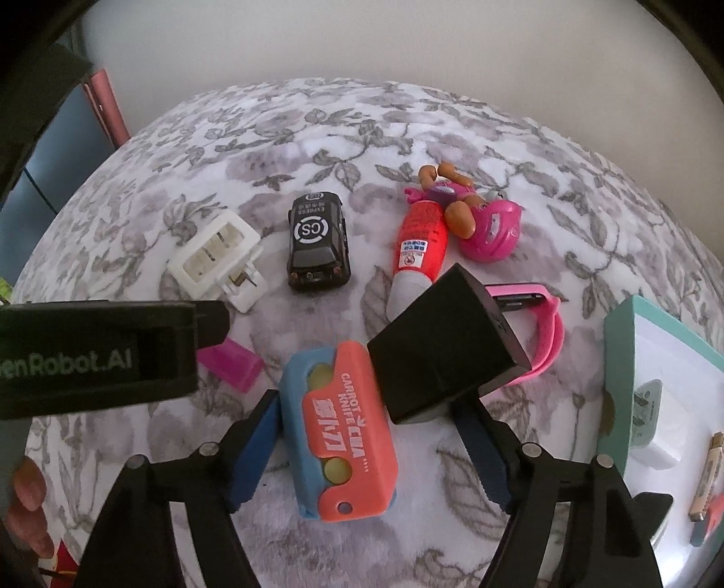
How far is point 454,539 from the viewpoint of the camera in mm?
88

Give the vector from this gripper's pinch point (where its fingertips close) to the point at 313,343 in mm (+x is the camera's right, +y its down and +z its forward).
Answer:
(-27, -25, 3)

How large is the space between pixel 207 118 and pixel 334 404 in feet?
1.560

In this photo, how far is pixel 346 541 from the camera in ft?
0.297

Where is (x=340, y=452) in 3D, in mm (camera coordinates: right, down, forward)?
(-9, 44, 85)

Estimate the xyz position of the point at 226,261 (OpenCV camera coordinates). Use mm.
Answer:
(-73, -30, 129)

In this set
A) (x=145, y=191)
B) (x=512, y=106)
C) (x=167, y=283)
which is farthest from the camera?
(x=512, y=106)

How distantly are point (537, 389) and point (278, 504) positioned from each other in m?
0.133

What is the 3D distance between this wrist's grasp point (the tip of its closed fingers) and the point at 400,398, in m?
0.037

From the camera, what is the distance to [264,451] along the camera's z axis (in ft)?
0.285

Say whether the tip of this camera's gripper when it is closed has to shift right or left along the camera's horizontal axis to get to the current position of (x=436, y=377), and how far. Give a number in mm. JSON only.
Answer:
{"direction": "right", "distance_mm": 21}

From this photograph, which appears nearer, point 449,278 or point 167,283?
point 449,278

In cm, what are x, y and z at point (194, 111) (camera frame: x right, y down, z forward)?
(-33.6, -40.5, 34.8)

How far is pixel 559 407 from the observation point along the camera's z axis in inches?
4.36

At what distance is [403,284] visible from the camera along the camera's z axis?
0.128 metres

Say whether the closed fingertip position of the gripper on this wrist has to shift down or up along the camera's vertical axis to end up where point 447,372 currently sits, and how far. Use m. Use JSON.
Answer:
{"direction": "up", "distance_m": 0.020}

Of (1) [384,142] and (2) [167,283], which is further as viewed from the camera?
(1) [384,142]

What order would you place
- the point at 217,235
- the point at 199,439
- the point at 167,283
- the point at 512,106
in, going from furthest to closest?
the point at 512,106 > the point at 167,283 > the point at 217,235 > the point at 199,439

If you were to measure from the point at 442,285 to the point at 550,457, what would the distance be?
6.6 cm

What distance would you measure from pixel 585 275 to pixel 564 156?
7.26 inches

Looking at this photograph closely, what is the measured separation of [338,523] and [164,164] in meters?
0.406

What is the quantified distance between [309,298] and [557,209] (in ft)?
0.641

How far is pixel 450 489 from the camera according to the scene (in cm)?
10.0

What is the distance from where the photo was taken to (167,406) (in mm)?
117

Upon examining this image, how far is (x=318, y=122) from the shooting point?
0.242 m

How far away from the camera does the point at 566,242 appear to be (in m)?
0.154

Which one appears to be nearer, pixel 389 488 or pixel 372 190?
pixel 389 488
